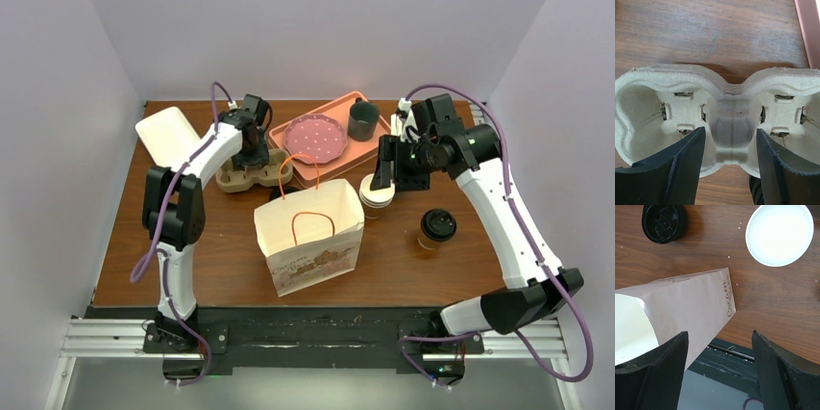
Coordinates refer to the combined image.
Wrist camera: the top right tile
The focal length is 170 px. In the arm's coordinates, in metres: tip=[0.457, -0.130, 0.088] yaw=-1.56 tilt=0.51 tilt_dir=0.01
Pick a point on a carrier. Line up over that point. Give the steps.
Carrier: pixel (813, 106)
Spot straight below the gripper: (730, 131)
Offset right in the picture ≈ 0.083 m
Offset up in the picture ≈ 0.015 m
Picture right, in the arm's axes = (cos(yaw), sin(yaw)) = (cos(-1.56), sin(-1.56)) = (0.011, -1.000)
Picture up, in the arm's axes = (-sin(yaw), cos(yaw)) = (1.000, 0.011)
Move = offset right × picture right + offset up × picture up = 0.083 × (0.011, -1.000) + 0.015 × (1.000, 0.011) = (0.016, -0.083) m
New position = tip + move = (0.457, -0.130) + (0.016, -0.083) = (0.473, -0.213) m
Length of the move = √(0.016² + (-0.083)²) = 0.085 m
Already lined up (within 0.02 m)? 0.085 ≥ 0.02, so no
